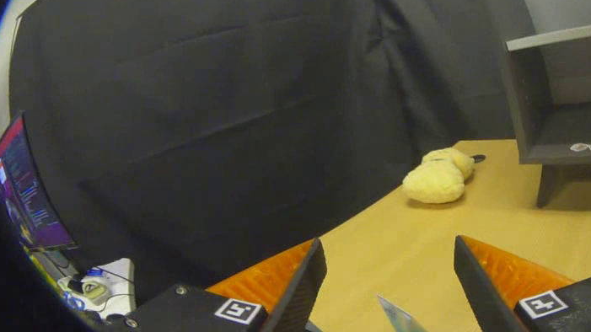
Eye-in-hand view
Prompt: Camera-to-surface at [349, 281] range?
a. 27.6 cm b. 43.4 cm c. 17.5 cm
Response: b. 43.4 cm

Prompt: Along the viewing direction, how far away is the surface at [174, 59]?
a. 49.0 cm b. 78.0 cm c. 124.3 cm
Response: b. 78.0 cm

Prompt: Please estimate how far the surface at [250, 35] lies from the surface at [182, 182].
a. 40.5 cm b. 59.0 cm
Response: b. 59.0 cm

Prompt: What's the difference between how far the surface at [182, 182] is and how far the surface at [352, 252] is from the camera?
a. 11.4 cm b. 34.2 cm c. 6.5 cm d. 19.7 cm
Response: b. 34.2 cm

Prompt: Range to the surface at [391, 141]?
a. 422.7 cm b. 103.6 cm c. 209.2 cm
Response: b. 103.6 cm

Prompt: Range to the surface at [261, 34]?
a. 157.4 cm b. 25.4 cm c. 85.6 cm d. 46.6 cm
Response: c. 85.6 cm

Prompt: Compute the depth of the surface at [250, 35] in camera coordinates.
a. 84.5 cm b. 41.8 cm
Response: a. 84.5 cm

Prompt: What's the 3D distance the surface at [174, 59] to the surface at [261, 34]?
a. 76.6 cm b. 118.5 cm c. 49.5 cm d. 32.0 cm
Response: d. 32.0 cm

